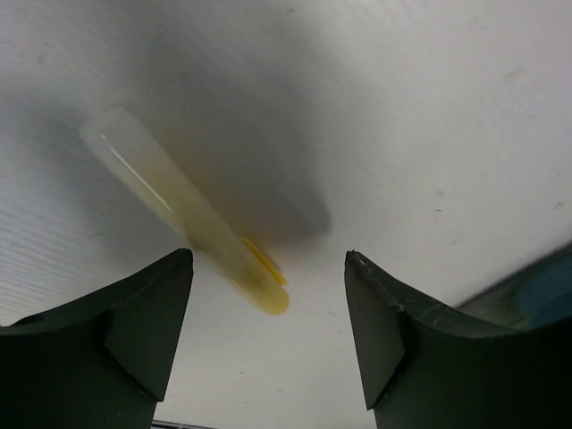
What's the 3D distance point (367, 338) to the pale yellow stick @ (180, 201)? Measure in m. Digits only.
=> 0.078
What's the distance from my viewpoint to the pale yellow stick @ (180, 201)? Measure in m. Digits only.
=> 0.126
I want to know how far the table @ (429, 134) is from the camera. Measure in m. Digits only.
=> 0.138
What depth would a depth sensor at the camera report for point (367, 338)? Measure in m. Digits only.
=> 0.108
